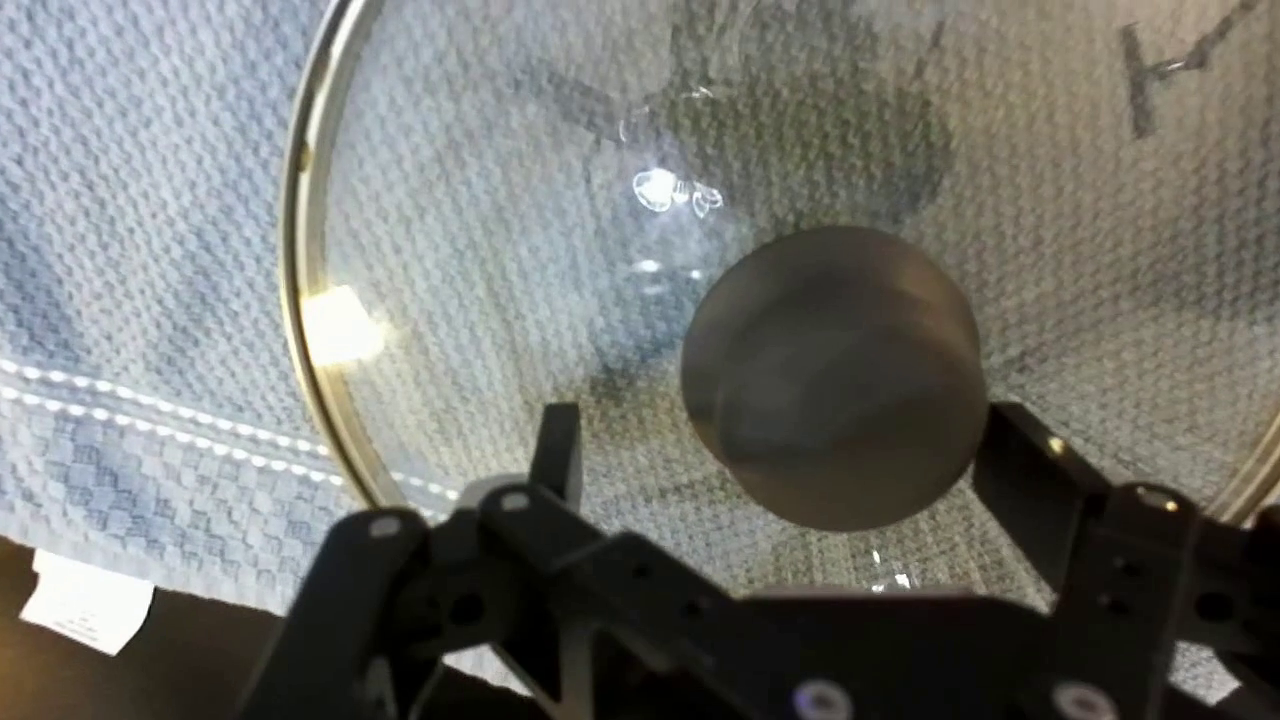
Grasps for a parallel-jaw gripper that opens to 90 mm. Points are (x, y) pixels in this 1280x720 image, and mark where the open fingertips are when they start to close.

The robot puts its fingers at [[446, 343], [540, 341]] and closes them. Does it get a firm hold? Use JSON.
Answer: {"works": false, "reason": "misses"}

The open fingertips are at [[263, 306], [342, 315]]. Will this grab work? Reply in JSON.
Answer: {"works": true}

